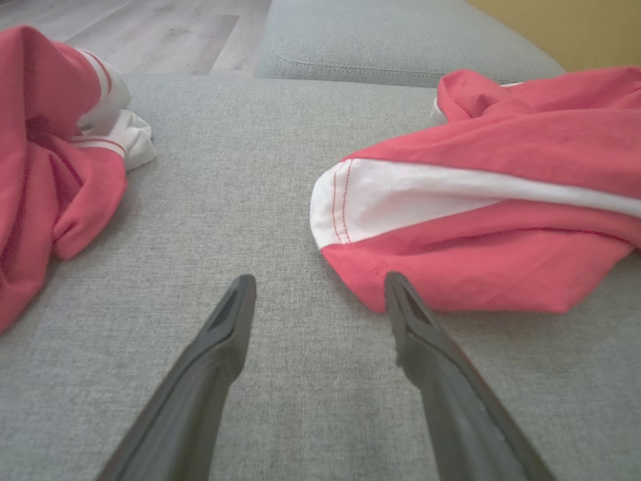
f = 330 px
From where this photo was taken, how far away is the point at (117, 425)? [millimeters]
Answer: 106
Give the 3D distance separating the point at (553, 271) and the point at (298, 68). [millimeters]
Answer: 476
Estimate the distance from the camera to the point at (597, 336). [millimeters]
Answer: 139
At what distance from the camera does the point at (298, 68) appear? [millimeters]
Answer: 496
depth check: the point at (68, 393) vs the point at (587, 349), which is farther
Answer: point at (587, 349)
Give me the range from the camera to the point at (545, 115). [millimeters]
Answer: 140
